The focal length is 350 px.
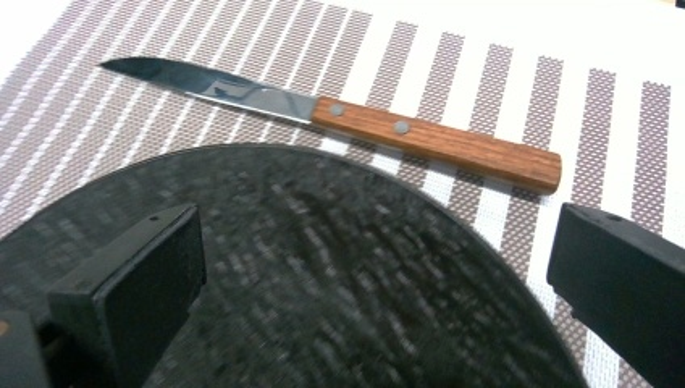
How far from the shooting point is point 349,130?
14.0 centimetres

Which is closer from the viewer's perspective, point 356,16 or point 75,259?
point 75,259

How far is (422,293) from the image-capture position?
4.35 inches

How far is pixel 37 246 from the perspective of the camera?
4.45 inches

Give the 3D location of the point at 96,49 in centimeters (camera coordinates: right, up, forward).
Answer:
(-11.9, 7.1, 16.9)

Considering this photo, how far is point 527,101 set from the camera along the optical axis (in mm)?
152

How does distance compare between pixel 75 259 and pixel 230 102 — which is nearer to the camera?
pixel 75 259

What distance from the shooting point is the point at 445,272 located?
11.1 centimetres

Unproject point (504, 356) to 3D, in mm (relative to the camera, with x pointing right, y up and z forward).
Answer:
(48, -47, 101)

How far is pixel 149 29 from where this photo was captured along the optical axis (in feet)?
0.565

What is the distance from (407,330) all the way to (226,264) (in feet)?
0.205

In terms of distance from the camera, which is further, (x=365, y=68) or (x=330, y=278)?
(x=365, y=68)

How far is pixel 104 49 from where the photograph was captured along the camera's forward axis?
0.554 ft

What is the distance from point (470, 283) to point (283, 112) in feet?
0.330

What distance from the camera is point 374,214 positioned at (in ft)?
0.384

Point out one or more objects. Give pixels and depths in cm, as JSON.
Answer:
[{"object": "wooden-handled knife", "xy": [348, 122], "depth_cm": 14.0}, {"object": "striped mat", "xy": [517, 73], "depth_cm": 15.7}, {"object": "dark round plate", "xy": [323, 291], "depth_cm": 11.4}]

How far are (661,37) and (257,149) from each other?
19.1 cm

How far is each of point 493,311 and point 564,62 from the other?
12.3 centimetres
